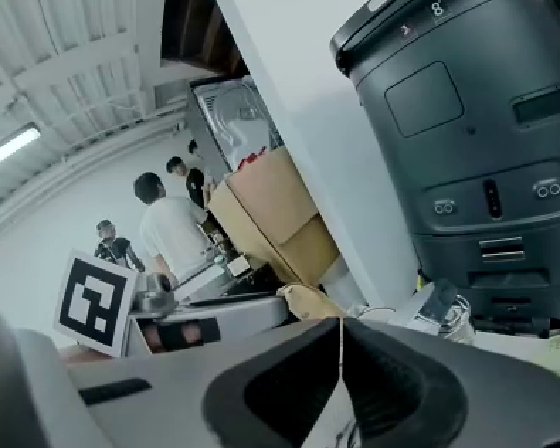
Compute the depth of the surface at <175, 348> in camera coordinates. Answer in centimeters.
The depth is 17.0 cm.
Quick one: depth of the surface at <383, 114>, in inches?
The camera is 17.0 in from the surface at <383, 114>.
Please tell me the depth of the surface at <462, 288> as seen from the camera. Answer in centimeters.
44.5 cm or so.
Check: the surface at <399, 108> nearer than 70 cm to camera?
Yes.
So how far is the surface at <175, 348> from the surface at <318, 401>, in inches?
My estimate is 5.4 in.
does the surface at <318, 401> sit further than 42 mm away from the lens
Yes.
